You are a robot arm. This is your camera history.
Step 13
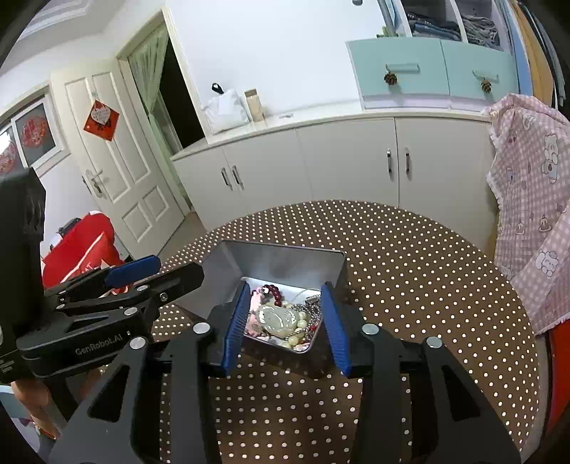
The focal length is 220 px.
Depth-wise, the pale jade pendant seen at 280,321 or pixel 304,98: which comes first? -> The pale jade pendant seen at 280,321
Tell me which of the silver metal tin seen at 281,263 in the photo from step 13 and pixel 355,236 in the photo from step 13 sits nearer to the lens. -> The silver metal tin seen at 281,263 in the photo from step 13
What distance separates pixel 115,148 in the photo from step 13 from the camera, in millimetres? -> 1351 millimeters
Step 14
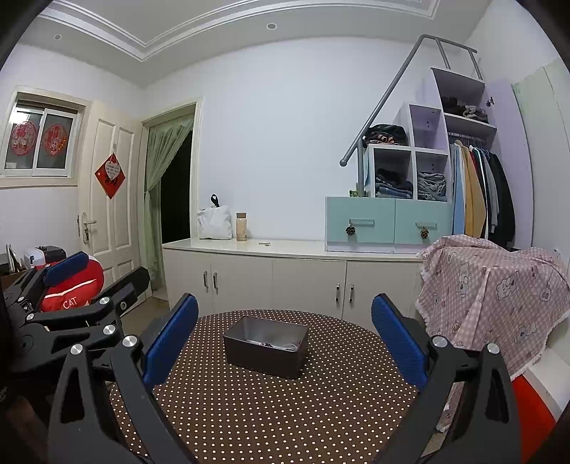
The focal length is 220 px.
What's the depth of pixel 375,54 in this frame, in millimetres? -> 1239 millimeters
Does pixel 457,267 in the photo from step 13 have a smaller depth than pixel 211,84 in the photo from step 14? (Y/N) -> Y
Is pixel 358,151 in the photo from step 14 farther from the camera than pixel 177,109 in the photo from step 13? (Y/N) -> N
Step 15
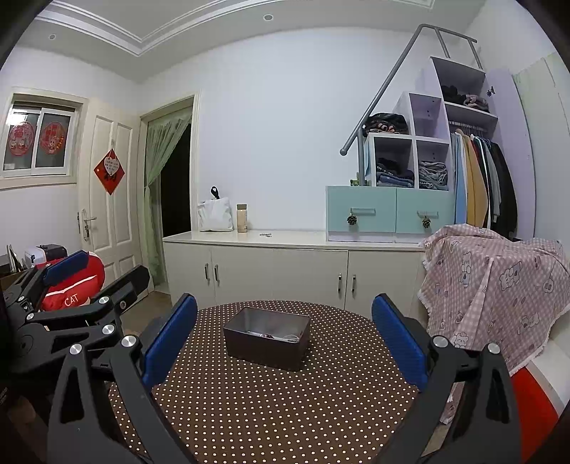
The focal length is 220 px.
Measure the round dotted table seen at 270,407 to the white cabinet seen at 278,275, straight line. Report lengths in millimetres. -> 873 millimeters
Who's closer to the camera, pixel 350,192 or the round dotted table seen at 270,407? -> The round dotted table seen at 270,407
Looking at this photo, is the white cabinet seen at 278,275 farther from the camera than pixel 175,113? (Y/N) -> N
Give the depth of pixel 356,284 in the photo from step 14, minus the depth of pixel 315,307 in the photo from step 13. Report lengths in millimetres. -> 817 millimeters
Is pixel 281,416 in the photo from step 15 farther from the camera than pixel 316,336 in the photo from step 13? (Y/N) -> Y
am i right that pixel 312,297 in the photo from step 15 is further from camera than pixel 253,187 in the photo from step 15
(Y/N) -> N
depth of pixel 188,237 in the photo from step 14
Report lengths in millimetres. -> 2187 millimeters
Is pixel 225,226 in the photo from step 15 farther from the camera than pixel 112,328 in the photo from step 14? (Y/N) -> Y
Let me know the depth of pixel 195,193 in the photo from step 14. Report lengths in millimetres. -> 1701 millimeters
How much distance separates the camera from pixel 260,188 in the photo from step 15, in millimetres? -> 1545 millimeters
